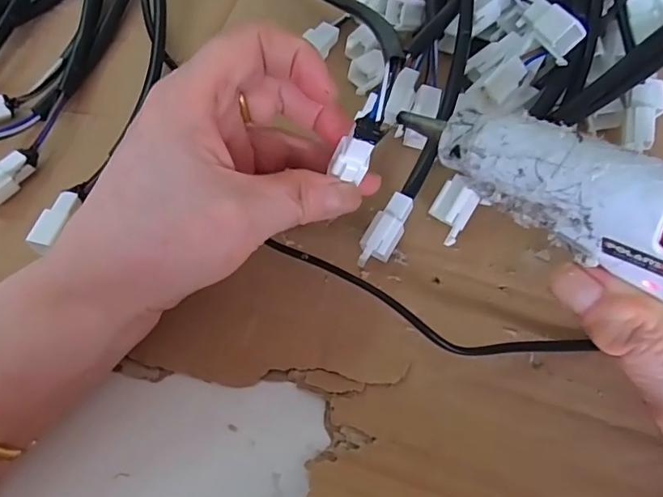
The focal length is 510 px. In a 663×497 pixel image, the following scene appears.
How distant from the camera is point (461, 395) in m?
0.217

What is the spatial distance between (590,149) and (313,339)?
13.4 centimetres

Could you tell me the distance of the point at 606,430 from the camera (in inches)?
8.32

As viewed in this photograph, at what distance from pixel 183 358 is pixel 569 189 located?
0.169 m

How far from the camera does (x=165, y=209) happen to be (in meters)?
0.166

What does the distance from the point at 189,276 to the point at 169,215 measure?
2.3 cm

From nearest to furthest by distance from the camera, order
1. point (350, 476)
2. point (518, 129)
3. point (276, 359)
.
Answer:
point (518, 129) → point (350, 476) → point (276, 359)

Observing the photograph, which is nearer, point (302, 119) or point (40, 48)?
point (302, 119)

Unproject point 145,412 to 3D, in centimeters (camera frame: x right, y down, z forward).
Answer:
(-8.0, 7.0, 21.7)

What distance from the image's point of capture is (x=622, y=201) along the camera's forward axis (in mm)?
133

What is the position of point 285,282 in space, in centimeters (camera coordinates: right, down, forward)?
(-2.1, 1.6, 23.6)

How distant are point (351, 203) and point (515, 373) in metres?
0.101

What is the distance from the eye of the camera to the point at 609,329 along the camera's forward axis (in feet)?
0.510

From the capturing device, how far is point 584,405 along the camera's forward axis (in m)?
0.216

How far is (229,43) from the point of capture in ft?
0.590

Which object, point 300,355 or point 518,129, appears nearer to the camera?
point 518,129

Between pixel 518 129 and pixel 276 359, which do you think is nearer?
pixel 518 129

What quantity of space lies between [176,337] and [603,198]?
0.579ft

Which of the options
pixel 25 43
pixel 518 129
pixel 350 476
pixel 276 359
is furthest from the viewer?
pixel 25 43

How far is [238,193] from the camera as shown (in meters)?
0.175

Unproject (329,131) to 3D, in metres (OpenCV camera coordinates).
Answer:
(-0.001, -0.048, 0.210)

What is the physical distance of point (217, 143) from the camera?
182 mm
